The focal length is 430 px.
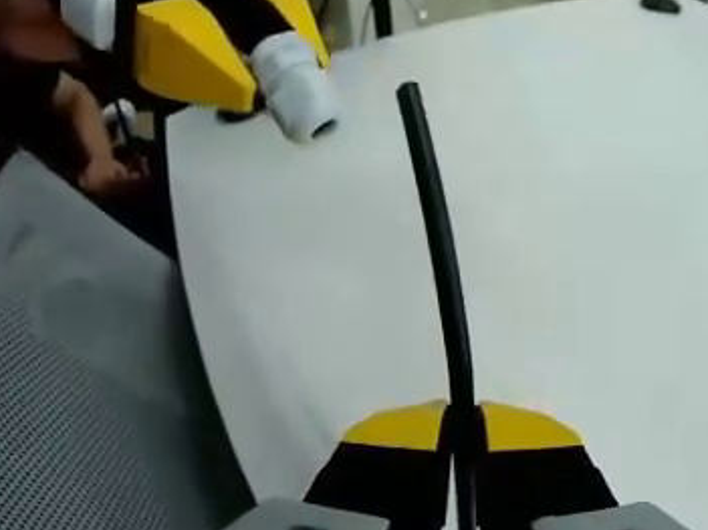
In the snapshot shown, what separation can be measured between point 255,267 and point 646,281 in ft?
0.964

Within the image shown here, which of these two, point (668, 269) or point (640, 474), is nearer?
point (640, 474)

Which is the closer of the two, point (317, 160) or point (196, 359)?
point (196, 359)

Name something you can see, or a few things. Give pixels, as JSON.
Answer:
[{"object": "black cable", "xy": [438, 242]}]

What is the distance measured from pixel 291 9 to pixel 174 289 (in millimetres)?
271

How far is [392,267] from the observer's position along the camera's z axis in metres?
0.308

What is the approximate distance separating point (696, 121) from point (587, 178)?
20.7 cm

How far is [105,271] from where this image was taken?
281 millimetres

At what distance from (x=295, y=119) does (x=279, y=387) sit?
0.195 m

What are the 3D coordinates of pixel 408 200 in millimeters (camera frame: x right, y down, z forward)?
(45, -53, 348)

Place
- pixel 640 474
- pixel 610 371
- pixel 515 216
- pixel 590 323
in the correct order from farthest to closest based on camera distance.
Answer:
pixel 515 216
pixel 590 323
pixel 610 371
pixel 640 474

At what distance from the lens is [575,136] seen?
37.0cm

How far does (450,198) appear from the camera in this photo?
1.121 ft

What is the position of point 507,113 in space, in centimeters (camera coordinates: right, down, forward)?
(16.0, -15.9, 40.9)

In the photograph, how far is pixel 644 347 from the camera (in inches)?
8.92

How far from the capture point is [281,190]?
0.383 m

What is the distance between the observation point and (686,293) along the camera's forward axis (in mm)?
240

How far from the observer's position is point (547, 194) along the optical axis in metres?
0.327
